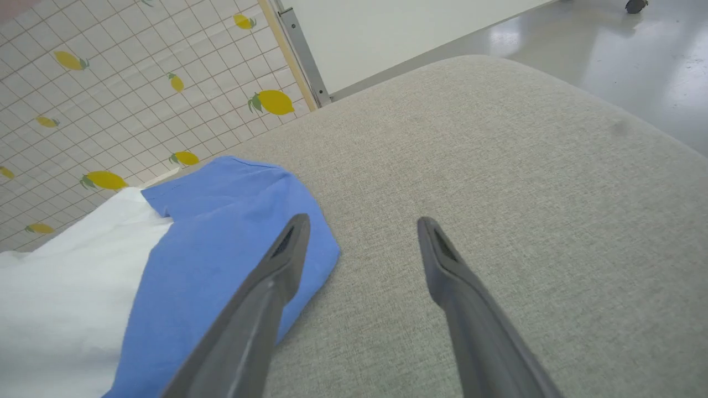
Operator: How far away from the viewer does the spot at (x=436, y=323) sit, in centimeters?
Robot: about 15.0 centimeters
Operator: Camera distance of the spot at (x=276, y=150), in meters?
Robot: about 0.317 meters
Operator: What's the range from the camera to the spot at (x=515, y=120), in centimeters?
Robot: about 24.6 centimeters
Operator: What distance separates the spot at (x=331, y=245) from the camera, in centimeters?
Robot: about 19.3 centimeters
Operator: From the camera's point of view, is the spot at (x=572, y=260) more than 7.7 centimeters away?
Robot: yes
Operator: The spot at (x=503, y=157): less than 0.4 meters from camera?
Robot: yes
